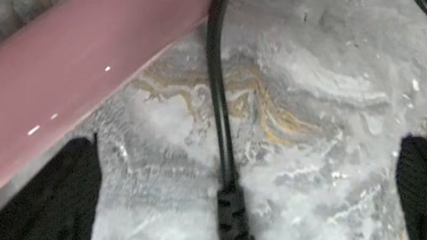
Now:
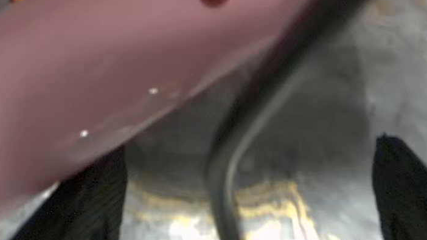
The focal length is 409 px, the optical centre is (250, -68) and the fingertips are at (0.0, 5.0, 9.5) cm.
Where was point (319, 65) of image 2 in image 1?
out of view
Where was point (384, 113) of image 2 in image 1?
[313, 19]
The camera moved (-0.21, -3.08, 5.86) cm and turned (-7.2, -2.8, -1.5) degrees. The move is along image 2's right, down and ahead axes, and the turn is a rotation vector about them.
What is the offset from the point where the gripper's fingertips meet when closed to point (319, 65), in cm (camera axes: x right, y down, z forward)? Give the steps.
In image 1: out of view, so can't triangulate
Depth ~ 10.3 cm
Right of the camera ~ 1.7 cm
Down from the camera ~ 3.2 cm
From the fingertips = (right, down, depth) - fingertips = (1.7, 3.2, 10.3) - (0.0, 5.0, 9.5) = (1.7, -1.8, 0.8) cm
Between the fingers? no
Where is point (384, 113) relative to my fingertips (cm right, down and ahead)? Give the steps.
In image 1: (313, 19)
Lens distortion: small
With the camera's turn undone = (313, 19) rotated by (7.2, 2.8, 1.5) degrees = (331, -31)
Parallax in y = -31 - 113 = -144 px
Pixels from centre = -31 - (-68) = 37 px
Depth = (focal length * move down - pixels from centre * move ahead) / parallax = (409 * (-3.08) - 37 * 5.86) / (-144) = (-1259.72 - 216.82) / (-144) = -1476.54 / (-144) = 10.3 cm
Right of the camera ~ 3.4 cm
Down from the camera ~ 4.3 cm
From the fingertips = (right, down, depth) - fingertips = (3.4, 4.3, 10.3) - (0.0, 5.0, 9.5) = (3.4, -0.7, 0.8) cm
Between the fingers? maybe
